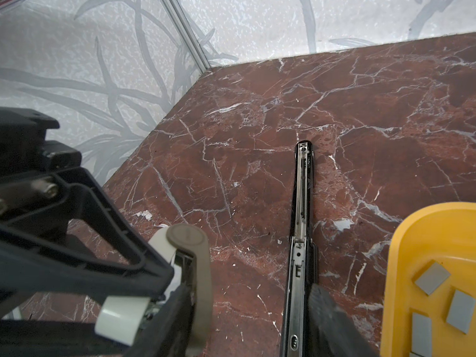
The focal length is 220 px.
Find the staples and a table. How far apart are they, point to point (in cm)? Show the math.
Staples: pixel (432, 278), depth ≈ 19.1 cm
Table: pixel (416, 110), depth ≈ 30.8 cm
Offset across the image ≈ 18.5 cm
Depth offset = 30.8 - 19.1 = 11.7 cm
Straight-line distance = sqrt(offset across the image^2 + depth offset^2) = sqrt(18.5^2 + 11.7^2) = 21.9 cm
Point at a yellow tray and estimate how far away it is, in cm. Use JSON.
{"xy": [448, 223], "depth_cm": 17.4}
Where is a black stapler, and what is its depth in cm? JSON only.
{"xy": [302, 210], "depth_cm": 25.8}
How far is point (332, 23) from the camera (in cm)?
48.3
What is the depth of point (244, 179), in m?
0.361
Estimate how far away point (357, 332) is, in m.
0.067
